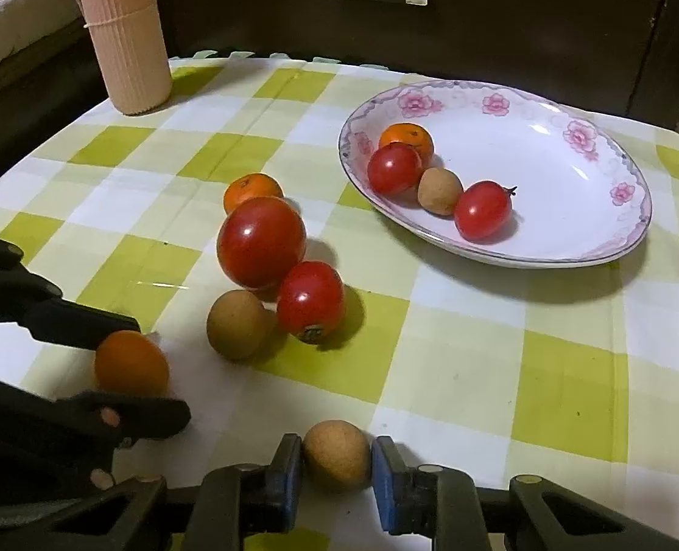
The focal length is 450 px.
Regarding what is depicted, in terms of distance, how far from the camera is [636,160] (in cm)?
28.4

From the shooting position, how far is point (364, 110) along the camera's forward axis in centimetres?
27.1

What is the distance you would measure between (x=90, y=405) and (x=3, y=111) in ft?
1.202

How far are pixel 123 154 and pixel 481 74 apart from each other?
0.971ft

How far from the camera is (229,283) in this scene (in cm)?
22.1

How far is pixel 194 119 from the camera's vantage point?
335 mm

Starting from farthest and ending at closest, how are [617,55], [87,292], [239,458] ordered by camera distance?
[617,55] > [87,292] > [239,458]

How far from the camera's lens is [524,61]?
1.078 ft

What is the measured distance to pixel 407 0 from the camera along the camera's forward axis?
318 millimetres

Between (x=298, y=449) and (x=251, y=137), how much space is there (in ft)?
0.799

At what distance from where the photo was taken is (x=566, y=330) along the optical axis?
197 mm

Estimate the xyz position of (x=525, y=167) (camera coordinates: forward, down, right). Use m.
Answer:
(0.270, -0.072, 0.119)

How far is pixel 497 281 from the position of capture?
0.715 ft

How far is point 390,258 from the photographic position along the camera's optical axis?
231 millimetres

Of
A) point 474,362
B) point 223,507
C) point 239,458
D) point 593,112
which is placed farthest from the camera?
point 593,112

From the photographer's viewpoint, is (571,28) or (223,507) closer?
(223,507)

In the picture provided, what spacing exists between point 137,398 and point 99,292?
0.100 metres

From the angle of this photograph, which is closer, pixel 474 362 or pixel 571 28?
pixel 474 362

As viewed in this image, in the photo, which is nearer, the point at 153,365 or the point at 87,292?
the point at 153,365

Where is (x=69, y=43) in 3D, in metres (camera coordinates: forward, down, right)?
(0.369, -0.256, -0.275)

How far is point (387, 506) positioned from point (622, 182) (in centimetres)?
24.2

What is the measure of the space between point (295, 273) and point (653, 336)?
18.1cm

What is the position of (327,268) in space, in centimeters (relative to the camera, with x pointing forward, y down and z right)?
(19.4, -0.3, -0.5)
